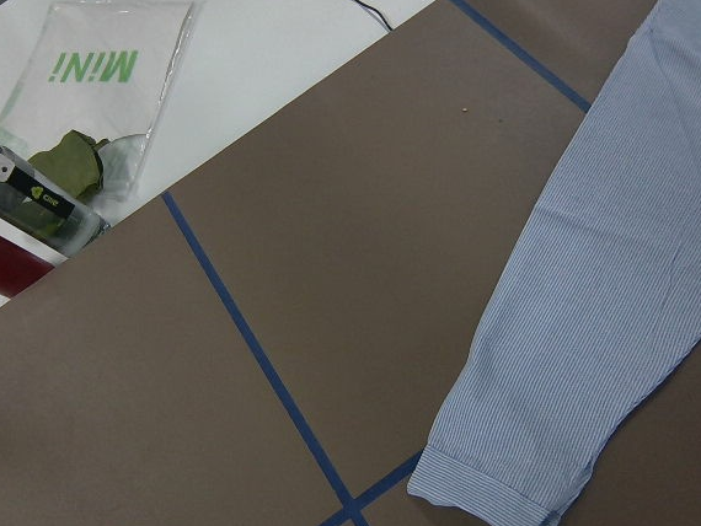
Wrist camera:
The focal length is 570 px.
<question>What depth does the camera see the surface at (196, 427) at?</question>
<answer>532 millimetres.</answer>
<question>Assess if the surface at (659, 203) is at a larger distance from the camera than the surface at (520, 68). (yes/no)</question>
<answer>No.</answer>
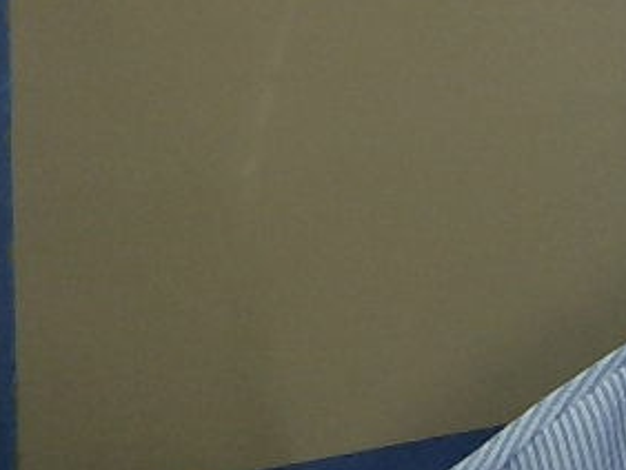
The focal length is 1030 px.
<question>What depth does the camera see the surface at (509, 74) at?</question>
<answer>277 millimetres.</answer>
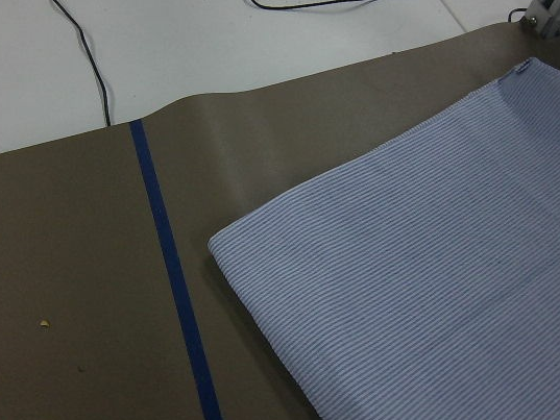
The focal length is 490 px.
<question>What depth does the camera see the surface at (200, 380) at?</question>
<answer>298 millimetres.</answer>
